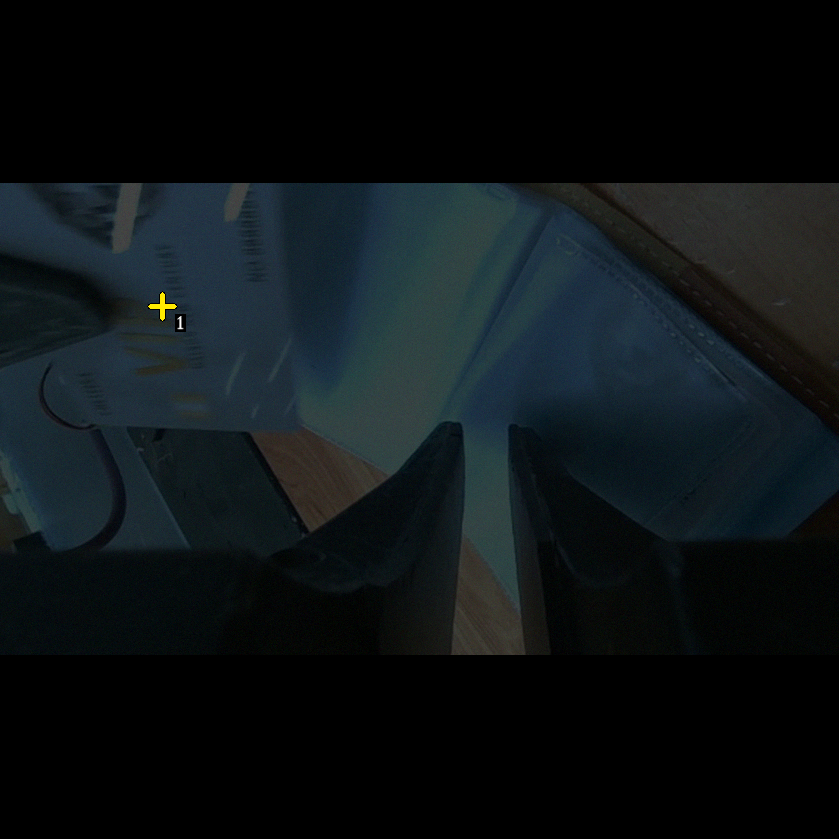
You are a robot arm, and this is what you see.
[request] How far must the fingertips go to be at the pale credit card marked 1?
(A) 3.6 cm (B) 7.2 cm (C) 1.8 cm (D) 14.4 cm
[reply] B
